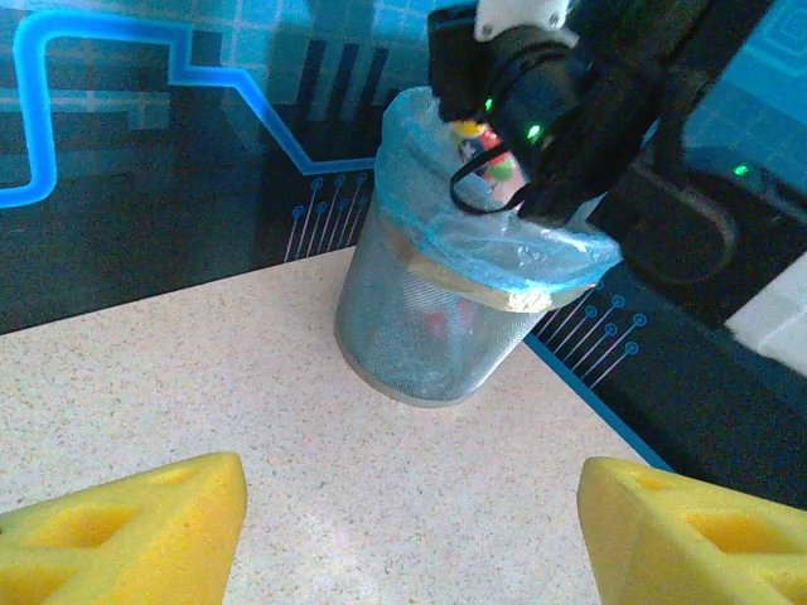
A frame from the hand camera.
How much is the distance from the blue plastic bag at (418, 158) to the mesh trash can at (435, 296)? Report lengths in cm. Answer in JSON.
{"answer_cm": 13.2}

